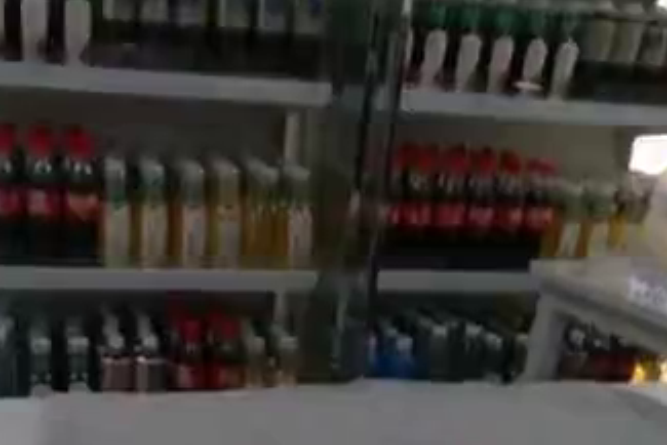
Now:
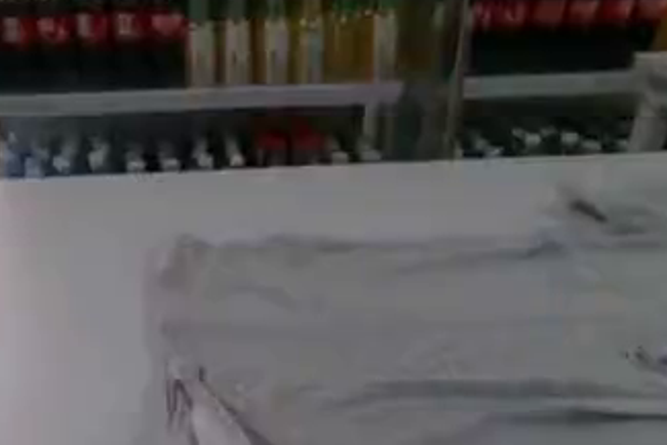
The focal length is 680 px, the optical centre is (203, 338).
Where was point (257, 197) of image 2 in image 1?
[194, 436]
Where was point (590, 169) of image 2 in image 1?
[543, 402]
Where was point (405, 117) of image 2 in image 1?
[319, 305]
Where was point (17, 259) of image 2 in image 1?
out of view
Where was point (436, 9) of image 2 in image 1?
[349, 209]
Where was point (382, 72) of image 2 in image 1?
[297, 262]
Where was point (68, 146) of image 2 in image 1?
out of view
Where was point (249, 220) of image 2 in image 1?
out of view
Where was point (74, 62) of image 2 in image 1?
out of view
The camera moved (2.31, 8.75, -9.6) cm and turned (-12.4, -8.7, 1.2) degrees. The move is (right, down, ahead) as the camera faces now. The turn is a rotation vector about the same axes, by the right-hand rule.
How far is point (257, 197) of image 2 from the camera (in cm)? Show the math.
In image 1: (194, 436)
Lens distortion: small
Without the rotation = (194, 436) rotated by (12.4, 8.7, -1.2) degrees = (298, 287)
Disparity in y = 287 - 197 = 90 px
Pixels from centre = 287 - 338 = -51 px
Depth = (focal length * move down - pixels from centre * move ahead) / disparity = (680 * 8.75 - (-51) * (-9.6)) / 90 = (5950 - 489.6) / 90 = 5460.4 / 90 = 60.7 cm
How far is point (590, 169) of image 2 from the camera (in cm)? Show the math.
In image 1: (543, 402)
Lens distortion: small
Without the rotation = (543, 402) rotated by (12.4, 8.7, -1.2) degrees = (686, 244)
Disparity in x = 686 - 590 = 96 px
Pixels from centre = 686 - 203 = 483 px
Depth = (focal length * move right - pixels from centre * move ahead) / disparity = (680 * 2.31 - 483 * (-9.6)) / 96 = (1570.8 - (-4636.8)) / 96 = 6207.6 / 96 = 64.7 cm
